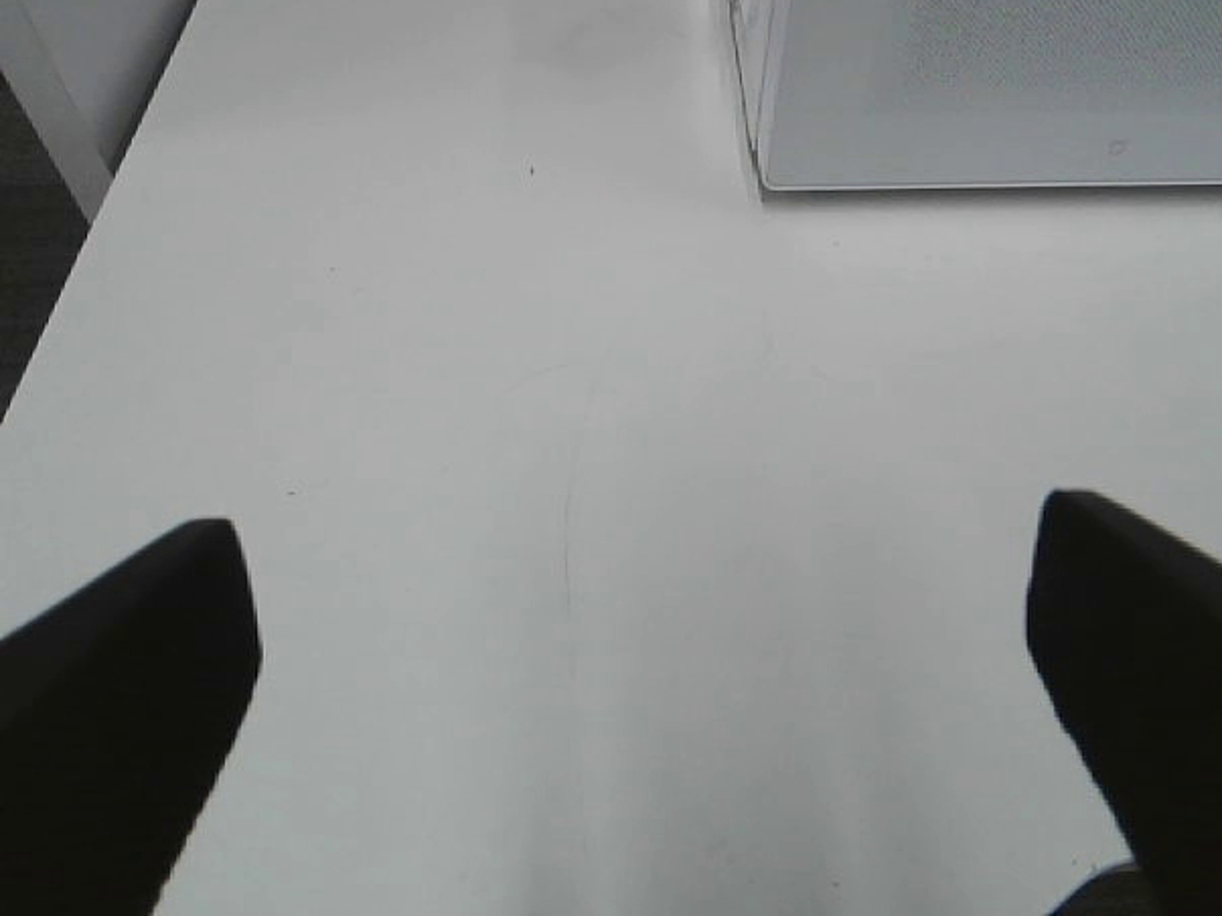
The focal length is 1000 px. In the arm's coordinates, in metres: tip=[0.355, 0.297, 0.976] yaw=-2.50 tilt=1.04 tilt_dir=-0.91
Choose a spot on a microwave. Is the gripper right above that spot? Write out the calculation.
Microwave: at (902, 65)
Going straight down, the gripper lands: below the image
Gap right in the image: about 0.121 m
Gap up in the image: about 0.359 m
Image right, in the arm's axes = (cos(yaw), sin(yaw)) = (cos(-2.50), sin(-2.50)) = (-0.801, -0.598)
Image up, in the arm's axes = (-sin(yaw), cos(yaw)) = (0.598, -0.801)
Move = gap right * image right + gap up * image up = 0.121 * (-0.801, -0.598) + 0.359 * (0.598, -0.801) = (0.118, -0.360) m
New position = tip + move = (0.355, 0.297) + (0.118, -0.360) = (0.473, -0.063) m
Distance to move = sqrt(0.118^2 + (-0.360)^2) = 0.379 m
Lined up (within 0.02 m)? 0.379 >= 0.02, so no
